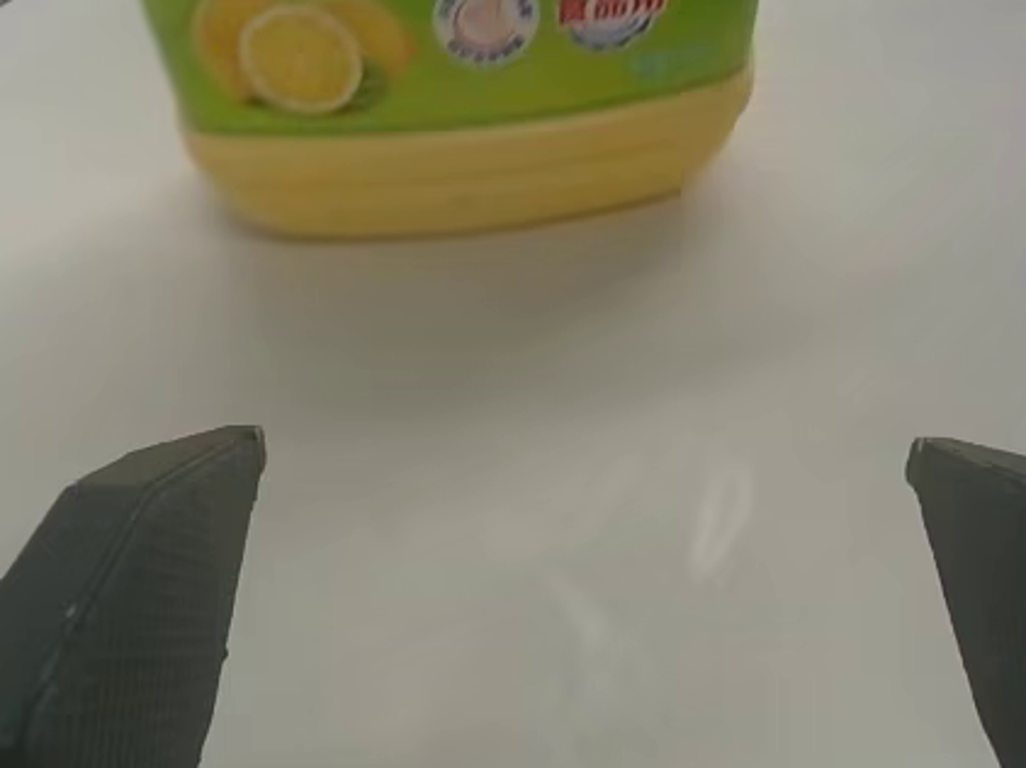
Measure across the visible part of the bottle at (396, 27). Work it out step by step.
True size: about 12.4 cm
Edge pixels: (154, 27), (752, 27)
Size in the image = 752 - 154 = 598 px
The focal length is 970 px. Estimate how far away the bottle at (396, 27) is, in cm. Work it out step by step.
Distance from the camera = focal length * true size / size in the image = 970 * 12.4 / 598 = 20.1 cm
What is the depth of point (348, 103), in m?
0.205
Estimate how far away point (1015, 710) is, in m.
0.081
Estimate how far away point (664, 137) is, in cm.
21.4
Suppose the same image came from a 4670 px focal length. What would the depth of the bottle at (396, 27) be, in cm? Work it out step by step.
Distance from the camera = focal length * true size / size in the image = 4670 * 12.4 / 598 = 96.8 cm
